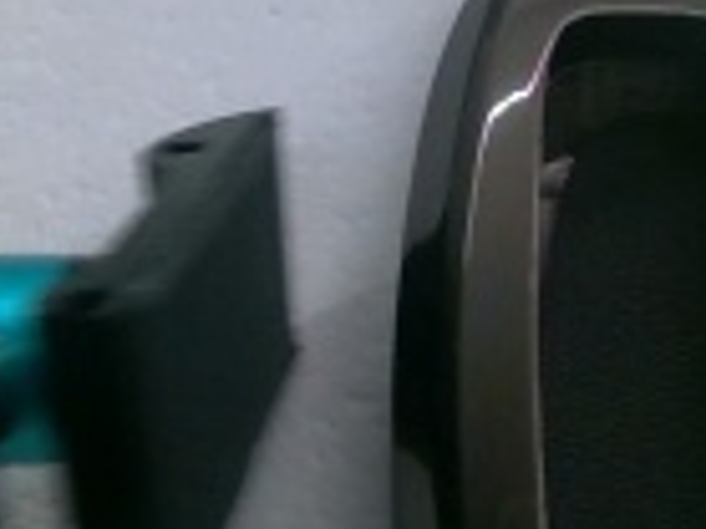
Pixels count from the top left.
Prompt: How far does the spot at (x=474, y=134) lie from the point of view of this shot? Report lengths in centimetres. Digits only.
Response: 9

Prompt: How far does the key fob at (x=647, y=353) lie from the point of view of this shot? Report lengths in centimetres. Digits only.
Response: 8

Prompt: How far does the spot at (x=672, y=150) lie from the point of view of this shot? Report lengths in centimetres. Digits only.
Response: 9

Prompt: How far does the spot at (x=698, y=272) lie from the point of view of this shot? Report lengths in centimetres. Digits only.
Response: 8

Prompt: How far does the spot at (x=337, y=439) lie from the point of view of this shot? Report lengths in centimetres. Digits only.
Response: 10

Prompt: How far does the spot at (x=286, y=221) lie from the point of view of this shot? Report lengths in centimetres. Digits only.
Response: 11

